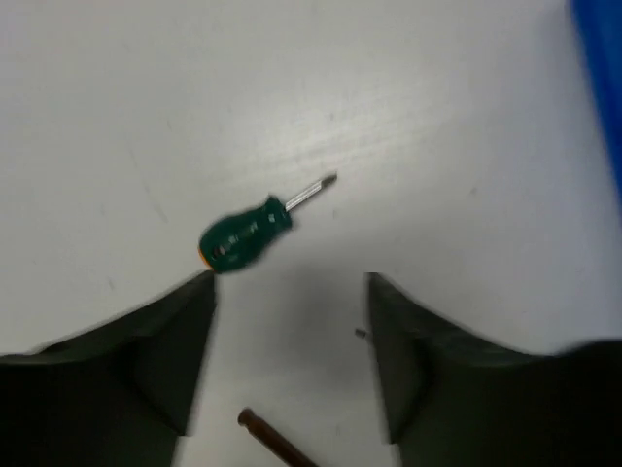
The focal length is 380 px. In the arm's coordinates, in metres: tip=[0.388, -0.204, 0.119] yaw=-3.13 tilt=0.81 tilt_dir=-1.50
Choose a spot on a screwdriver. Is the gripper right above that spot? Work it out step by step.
Screwdriver: at (236, 240)
Spot straight below the gripper: (306, 250)
Error right in the image ≈ -0.042 m
Error up in the image ≈ 0.008 m
Image right, in the arm's axes = (cos(yaw), sin(yaw)) = (cos(-3.13), sin(-3.13)) = (-1.000, -0.012)
Image up, in the arm's axes = (-sin(yaw), cos(yaw)) = (0.012, -1.000)
Move = error right · image right + error up · image up = -0.042 · (-1.000, -0.012) + 0.008 · (0.012, -1.000) = (0.042, -0.007) m
Target = tip + move = (0.388, -0.204) + (0.042, -0.007) = (0.430, -0.211) m
Distance to move = √(0.042² + (-0.007)²) = 0.043 m
Lined up (within 0.02 m)? 0.043 ≥ 0.02, so no
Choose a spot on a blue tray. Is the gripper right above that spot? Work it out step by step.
Blue tray: at (597, 17)
Spot straight below the gripper: (306, 250)
Error right in the image ≈ 0.162 m
Error up in the image ≈ 0.134 m
Image right, in the arm's axes = (cos(yaw), sin(yaw)) = (cos(-3.13), sin(-3.13)) = (-1.000, -0.012)
Image up, in the arm's axes = (-sin(yaw), cos(yaw)) = (0.012, -1.000)
Move = error right · image right + error up · image up = 0.162 · (-1.000, -0.012) + 0.134 · (0.012, -1.000) = (-0.160, -0.136) m
Target = tip + move = (0.388, -0.204) + (-0.160, -0.136) = (0.228, -0.340) m
Distance to move = √((-0.160)² + (-0.136)²) = 0.210 m
Lined up (within 0.02 m)? 0.210 ≥ 0.02, so no
